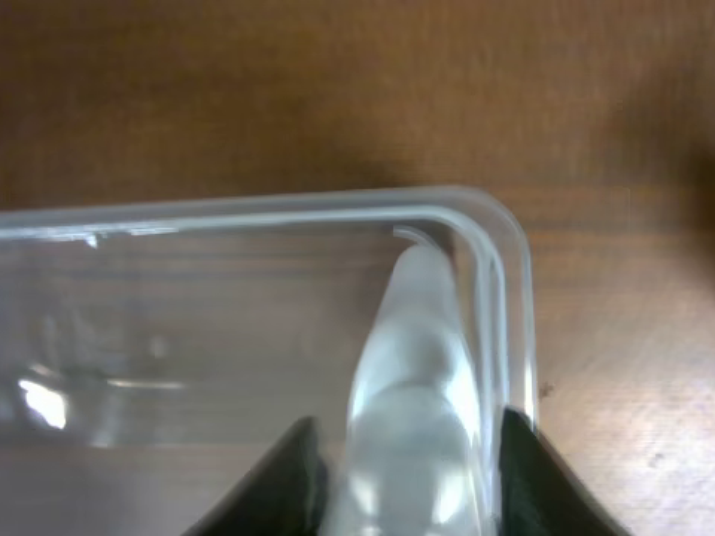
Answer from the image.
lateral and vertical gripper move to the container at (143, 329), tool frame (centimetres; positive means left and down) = 12.3, 5.7
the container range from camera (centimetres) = 24.0
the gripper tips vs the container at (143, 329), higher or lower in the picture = lower
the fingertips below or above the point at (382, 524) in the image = above
